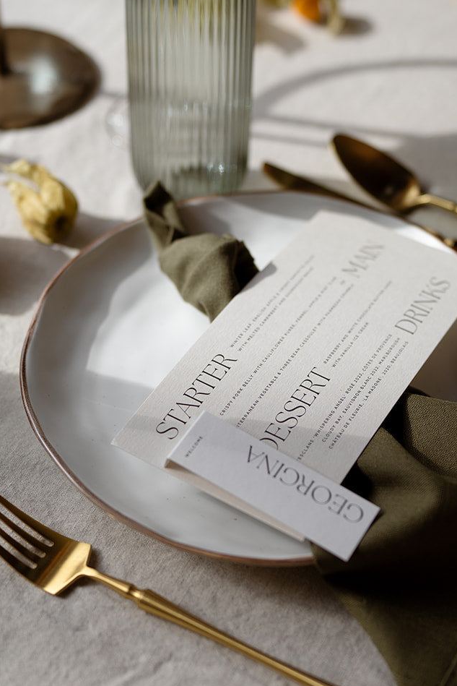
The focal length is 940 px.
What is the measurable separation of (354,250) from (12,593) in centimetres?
29

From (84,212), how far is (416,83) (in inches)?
13.2

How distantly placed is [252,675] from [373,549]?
85mm

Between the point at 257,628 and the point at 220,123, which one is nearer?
the point at 257,628

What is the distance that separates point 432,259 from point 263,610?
25cm

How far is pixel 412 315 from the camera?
570 mm

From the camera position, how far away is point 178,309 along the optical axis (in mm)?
615

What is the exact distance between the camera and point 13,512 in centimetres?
52

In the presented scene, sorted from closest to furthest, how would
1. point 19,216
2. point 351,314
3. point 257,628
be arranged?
point 257,628, point 351,314, point 19,216

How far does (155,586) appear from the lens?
0.50 meters

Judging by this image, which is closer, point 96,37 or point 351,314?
point 351,314

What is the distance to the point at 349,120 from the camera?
2.63 feet

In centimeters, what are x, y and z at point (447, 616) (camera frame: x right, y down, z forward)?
(11, 13, 47)

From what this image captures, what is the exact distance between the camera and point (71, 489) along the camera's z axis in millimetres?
545

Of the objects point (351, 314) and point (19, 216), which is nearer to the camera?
point (351, 314)

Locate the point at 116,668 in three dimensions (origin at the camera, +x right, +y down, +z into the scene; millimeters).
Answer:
(-54, 157, 476)

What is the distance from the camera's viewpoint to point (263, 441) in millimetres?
504

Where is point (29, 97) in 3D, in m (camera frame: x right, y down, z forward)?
(-0.17, -0.21, 0.81)

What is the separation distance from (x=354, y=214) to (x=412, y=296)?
95 millimetres

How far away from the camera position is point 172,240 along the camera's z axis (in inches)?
24.3

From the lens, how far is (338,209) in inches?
25.5

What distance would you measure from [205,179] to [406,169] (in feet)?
0.53

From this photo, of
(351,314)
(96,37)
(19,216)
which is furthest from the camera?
(96,37)
